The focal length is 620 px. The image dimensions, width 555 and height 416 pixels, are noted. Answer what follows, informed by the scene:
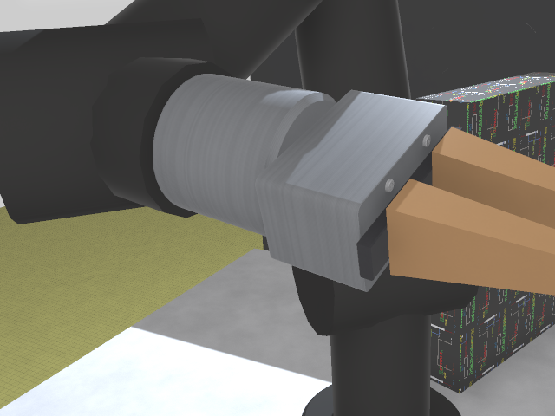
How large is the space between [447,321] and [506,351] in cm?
10.8

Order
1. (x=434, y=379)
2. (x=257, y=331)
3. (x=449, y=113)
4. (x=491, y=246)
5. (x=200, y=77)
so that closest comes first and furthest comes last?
(x=491, y=246) < (x=200, y=77) < (x=449, y=113) < (x=434, y=379) < (x=257, y=331)

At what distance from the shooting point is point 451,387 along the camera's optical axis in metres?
0.618

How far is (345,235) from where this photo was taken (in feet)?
0.760

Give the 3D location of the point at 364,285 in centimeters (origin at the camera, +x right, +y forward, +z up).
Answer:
(3.4, 24.3, -3.1)

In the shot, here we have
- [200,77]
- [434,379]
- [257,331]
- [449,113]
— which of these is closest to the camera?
[200,77]

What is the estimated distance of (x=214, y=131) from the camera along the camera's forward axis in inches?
10.63

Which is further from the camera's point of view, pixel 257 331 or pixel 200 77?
pixel 257 331

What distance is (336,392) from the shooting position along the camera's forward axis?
51.0 centimetres

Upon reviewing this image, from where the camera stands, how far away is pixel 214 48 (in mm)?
357

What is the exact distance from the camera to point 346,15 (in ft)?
1.443

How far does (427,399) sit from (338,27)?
302 mm

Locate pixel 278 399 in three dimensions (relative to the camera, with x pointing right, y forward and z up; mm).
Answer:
(1, 622, -194)

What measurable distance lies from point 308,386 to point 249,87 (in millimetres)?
435

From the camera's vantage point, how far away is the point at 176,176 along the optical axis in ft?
0.937

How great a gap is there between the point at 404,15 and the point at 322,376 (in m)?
0.486

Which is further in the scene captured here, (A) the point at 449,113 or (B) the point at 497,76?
(B) the point at 497,76

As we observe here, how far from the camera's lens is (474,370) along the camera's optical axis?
0.622m

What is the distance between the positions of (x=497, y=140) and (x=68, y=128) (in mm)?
402

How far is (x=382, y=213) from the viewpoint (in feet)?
0.776

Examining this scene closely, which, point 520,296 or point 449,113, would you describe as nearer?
point 449,113

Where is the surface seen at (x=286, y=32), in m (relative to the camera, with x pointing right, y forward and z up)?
(0.006, 0.415, 0.118)

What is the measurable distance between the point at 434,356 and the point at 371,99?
41.5 centimetres
